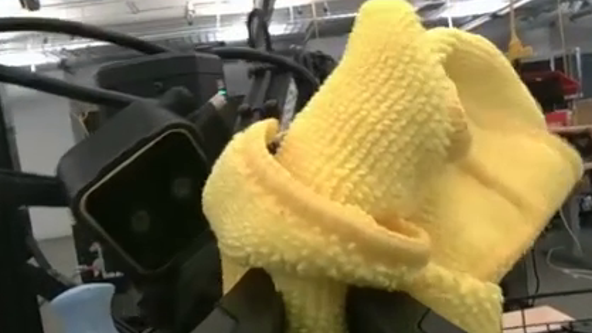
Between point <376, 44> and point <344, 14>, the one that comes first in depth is point <376, 44>.
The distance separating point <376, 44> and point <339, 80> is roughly 1.0 cm.
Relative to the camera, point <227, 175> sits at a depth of 8.8 cm.
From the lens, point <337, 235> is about 8.1 cm away.
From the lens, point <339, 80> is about 9.7 cm away.
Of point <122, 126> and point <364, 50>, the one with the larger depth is point <122, 126>.
